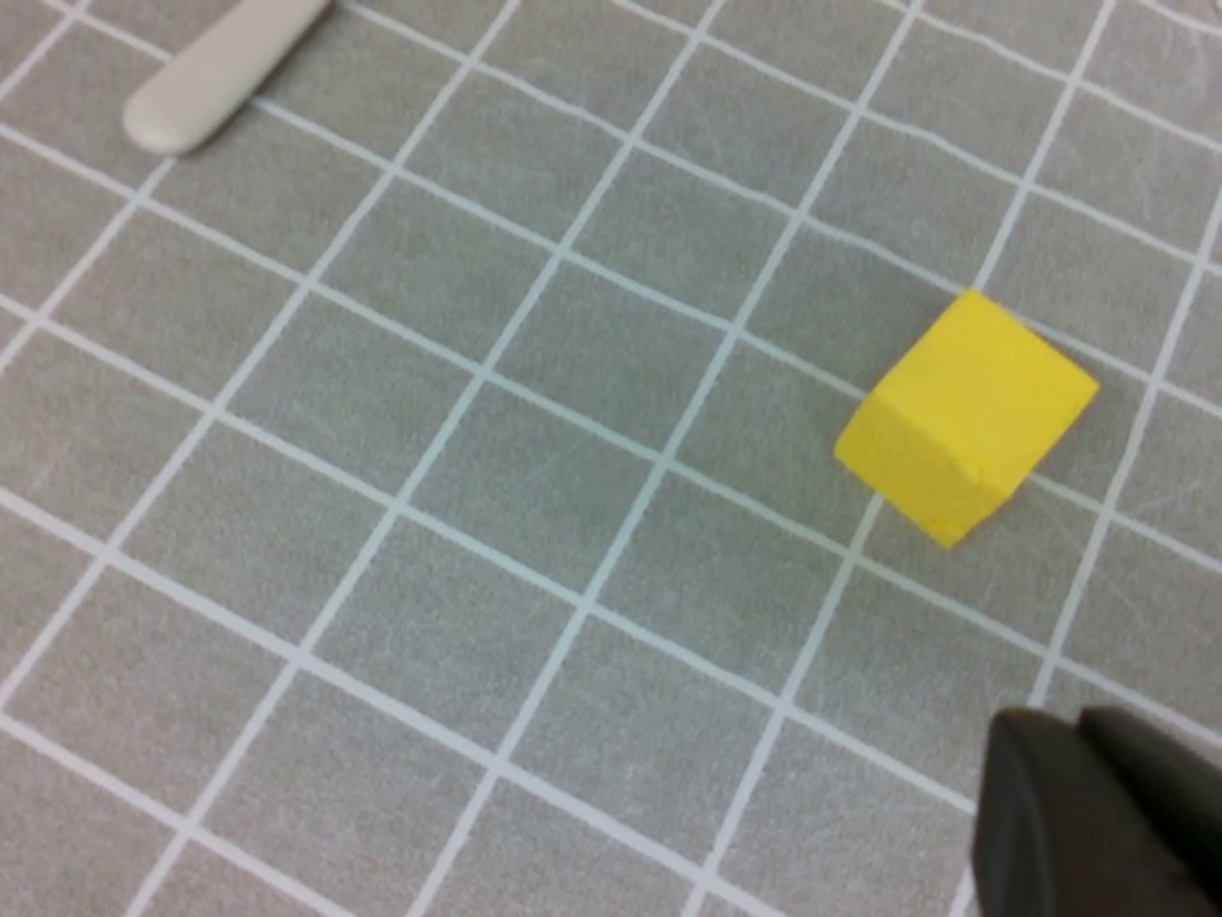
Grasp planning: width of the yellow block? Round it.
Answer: Approximately 5 centimetres.
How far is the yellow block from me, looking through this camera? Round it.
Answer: Its depth is about 24 centimetres.
